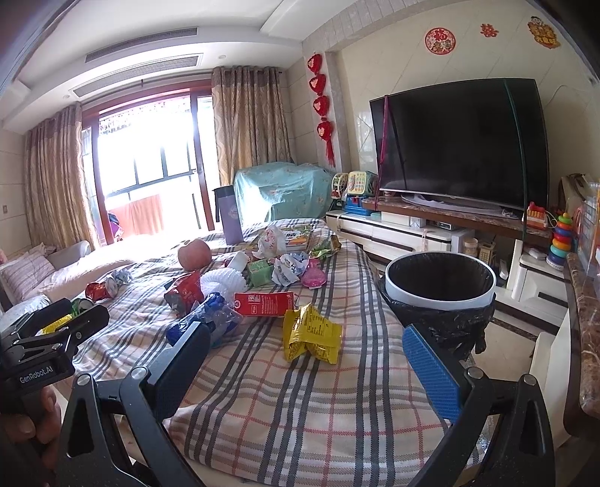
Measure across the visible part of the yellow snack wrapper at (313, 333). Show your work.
Actual size ≈ 6.8 cm
Edges: (283, 331), (341, 335)
Size in pixels = √((341 − 283)² + (335 − 331)²) = 58 px
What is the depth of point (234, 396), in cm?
20.2
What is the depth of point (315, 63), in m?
1.732
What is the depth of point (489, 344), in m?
0.692
